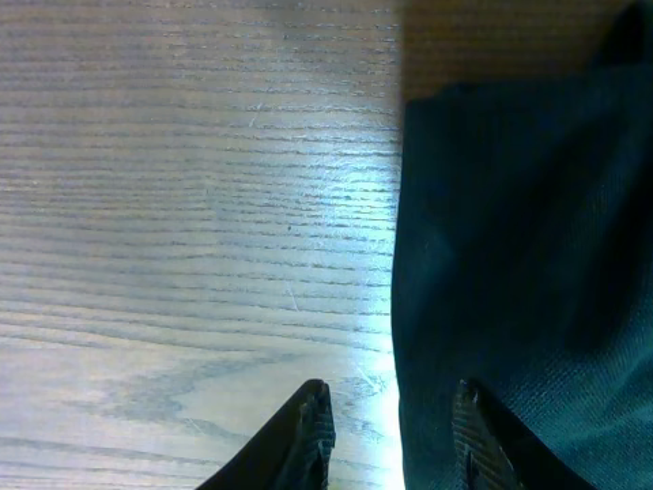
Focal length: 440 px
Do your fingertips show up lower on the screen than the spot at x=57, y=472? no
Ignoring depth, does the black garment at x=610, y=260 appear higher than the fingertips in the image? yes
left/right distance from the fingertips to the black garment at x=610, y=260 2.1 in right
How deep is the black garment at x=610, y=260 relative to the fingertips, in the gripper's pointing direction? 0.9 in
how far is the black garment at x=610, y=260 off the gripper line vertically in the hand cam 0.9 in up
